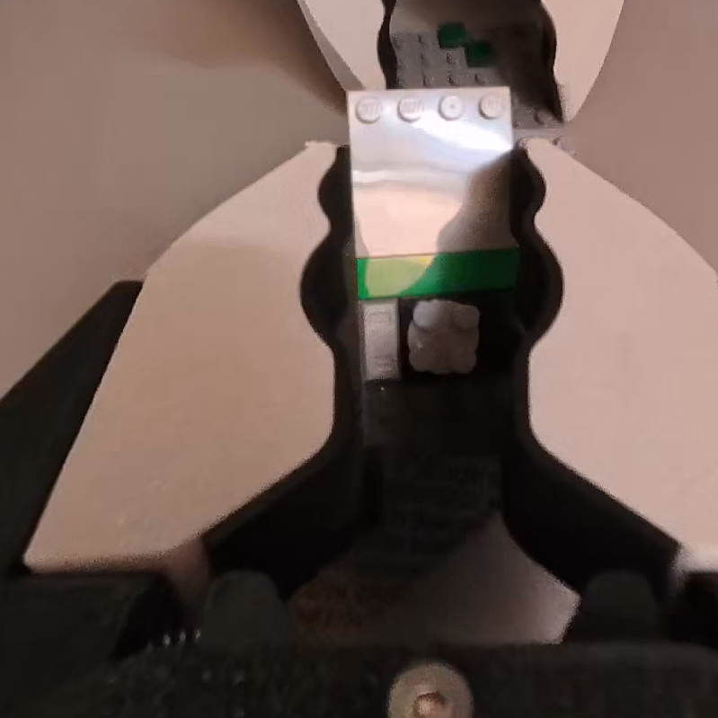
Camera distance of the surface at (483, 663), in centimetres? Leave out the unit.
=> 5.7
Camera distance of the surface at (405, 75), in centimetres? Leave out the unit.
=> 21.7
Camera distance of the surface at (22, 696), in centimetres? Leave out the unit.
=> 6.3
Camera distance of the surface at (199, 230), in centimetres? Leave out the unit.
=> 10.4
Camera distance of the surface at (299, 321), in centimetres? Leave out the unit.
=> 8.9
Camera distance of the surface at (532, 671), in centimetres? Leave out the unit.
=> 5.7
